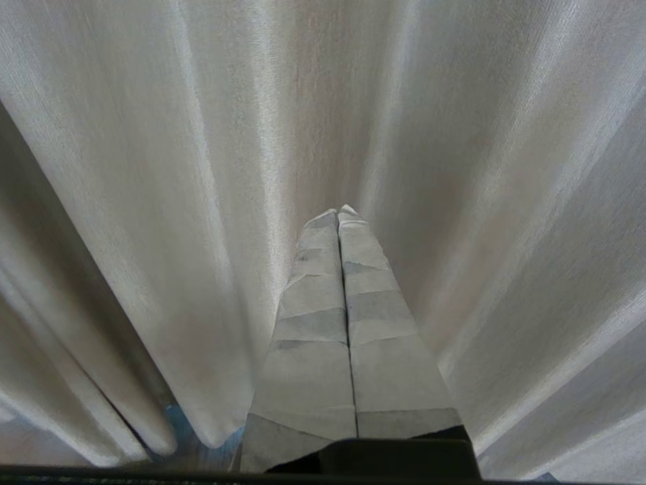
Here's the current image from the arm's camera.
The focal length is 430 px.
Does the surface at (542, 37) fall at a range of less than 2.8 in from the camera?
No.

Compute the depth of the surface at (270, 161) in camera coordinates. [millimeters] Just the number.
173

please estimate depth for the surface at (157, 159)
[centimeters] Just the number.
17.6

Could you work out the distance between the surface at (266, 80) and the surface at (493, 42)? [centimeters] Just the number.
7.5

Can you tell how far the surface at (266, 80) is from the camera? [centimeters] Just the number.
15.2

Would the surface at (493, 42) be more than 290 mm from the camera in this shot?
No.

